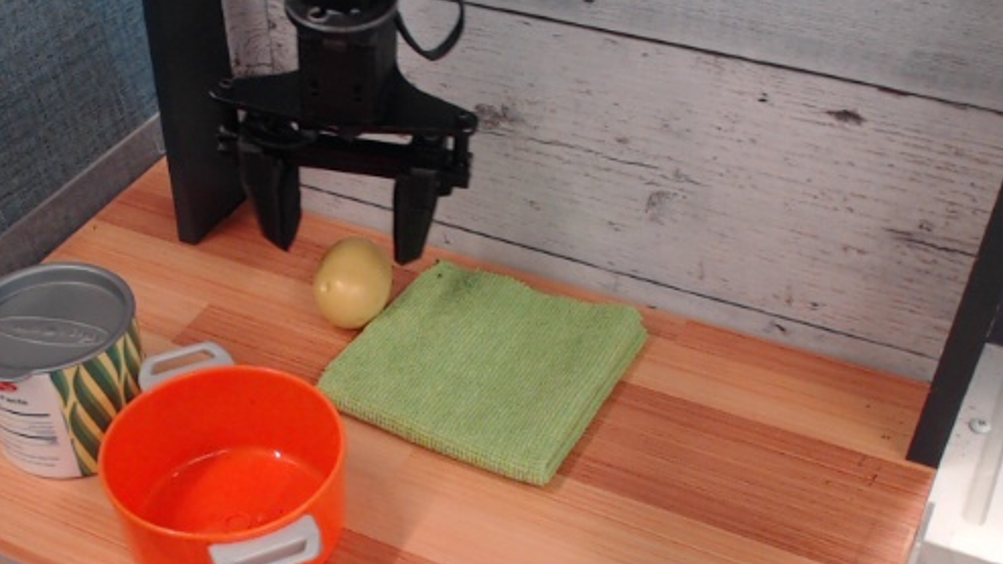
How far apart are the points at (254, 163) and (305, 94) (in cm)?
3.9
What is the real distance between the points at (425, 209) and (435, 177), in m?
0.016
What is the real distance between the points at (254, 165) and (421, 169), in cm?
6.6
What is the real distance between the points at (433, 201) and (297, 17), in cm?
9.0
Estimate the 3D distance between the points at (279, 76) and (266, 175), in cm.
3.8
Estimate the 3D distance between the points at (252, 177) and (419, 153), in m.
0.067
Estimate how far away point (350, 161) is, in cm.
48.2
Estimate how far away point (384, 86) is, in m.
0.468
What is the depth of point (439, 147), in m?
0.471
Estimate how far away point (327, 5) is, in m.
0.423
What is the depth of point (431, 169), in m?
0.469
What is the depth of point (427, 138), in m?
0.474
